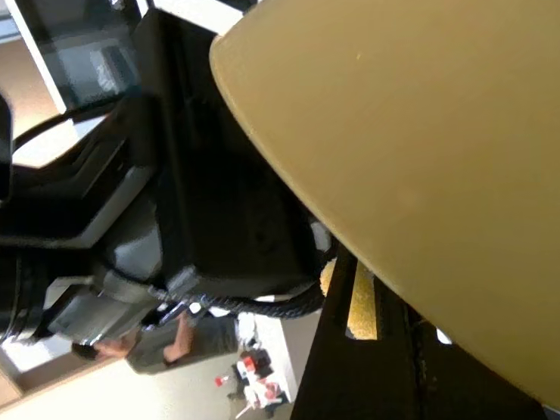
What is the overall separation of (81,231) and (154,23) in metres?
0.081

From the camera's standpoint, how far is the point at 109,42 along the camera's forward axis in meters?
1.213

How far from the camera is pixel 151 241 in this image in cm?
19.3

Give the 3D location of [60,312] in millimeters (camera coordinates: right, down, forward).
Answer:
(-93, 44, 224)

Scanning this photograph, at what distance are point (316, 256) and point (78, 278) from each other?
0.098 m

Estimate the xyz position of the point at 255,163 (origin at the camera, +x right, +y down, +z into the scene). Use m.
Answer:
(-0.008, -0.017, 0.178)

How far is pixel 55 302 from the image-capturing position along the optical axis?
221 mm

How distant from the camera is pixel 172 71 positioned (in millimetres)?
180

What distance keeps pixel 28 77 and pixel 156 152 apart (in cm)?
161.9

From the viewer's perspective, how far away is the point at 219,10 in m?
0.734

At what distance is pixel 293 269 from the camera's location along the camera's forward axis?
169mm

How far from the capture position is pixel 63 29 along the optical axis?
1.173 metres

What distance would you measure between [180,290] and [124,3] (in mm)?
1154

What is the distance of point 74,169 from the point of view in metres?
0.184

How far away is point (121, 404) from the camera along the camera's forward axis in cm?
373.1

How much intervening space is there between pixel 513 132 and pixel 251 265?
0.333ft

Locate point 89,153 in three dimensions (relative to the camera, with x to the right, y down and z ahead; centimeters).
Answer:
(-6.6, -2.0, 18.2)
